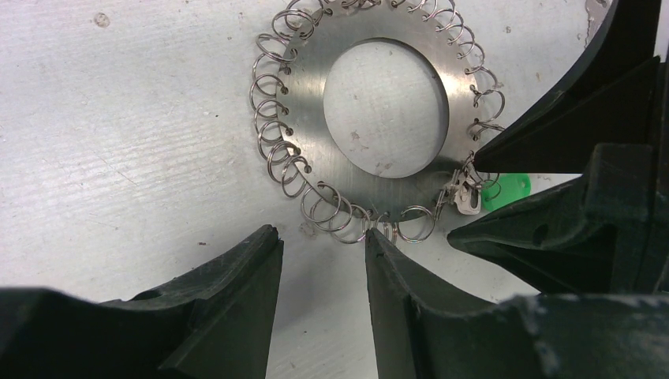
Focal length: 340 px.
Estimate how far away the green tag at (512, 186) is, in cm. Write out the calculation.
Actual size: about 3.5 cm
Endpoints: (482, 199), (529, 179)
Size in the image = sqrt((529 - 482)^2 + (199 - 179)^2) = 51 px
Depth = focal length * actual size / size in the image = 340 * 3.5 / 51 = 23.3 cm
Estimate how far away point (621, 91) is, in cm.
13.6
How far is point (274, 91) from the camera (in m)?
0.188
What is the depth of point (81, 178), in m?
0.155
